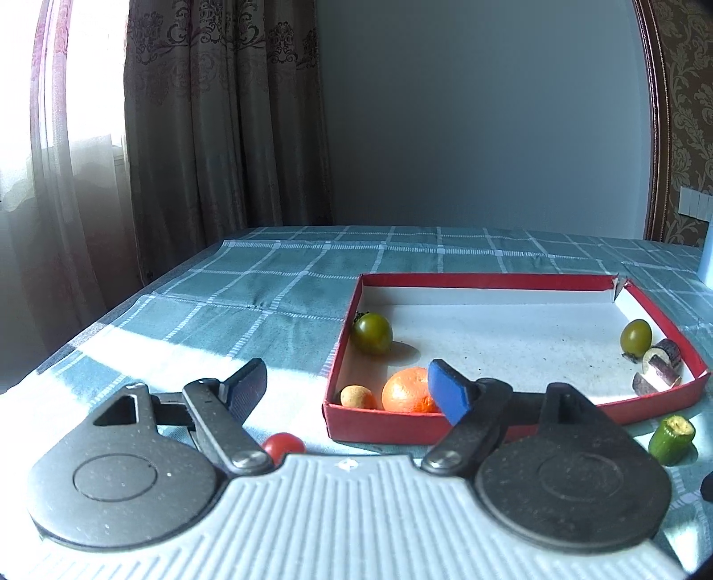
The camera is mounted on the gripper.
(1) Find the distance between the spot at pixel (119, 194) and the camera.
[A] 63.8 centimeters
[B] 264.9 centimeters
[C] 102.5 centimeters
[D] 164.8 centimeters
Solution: A
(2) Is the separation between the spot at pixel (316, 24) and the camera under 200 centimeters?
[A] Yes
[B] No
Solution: A
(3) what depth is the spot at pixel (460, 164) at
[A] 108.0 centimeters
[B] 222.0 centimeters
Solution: A
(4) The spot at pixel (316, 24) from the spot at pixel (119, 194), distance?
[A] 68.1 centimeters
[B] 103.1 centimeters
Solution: B
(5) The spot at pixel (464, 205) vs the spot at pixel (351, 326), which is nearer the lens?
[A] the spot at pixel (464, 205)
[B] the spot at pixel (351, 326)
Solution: B
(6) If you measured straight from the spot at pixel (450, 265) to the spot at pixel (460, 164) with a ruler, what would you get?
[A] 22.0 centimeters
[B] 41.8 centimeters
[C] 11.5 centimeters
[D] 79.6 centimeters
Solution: D
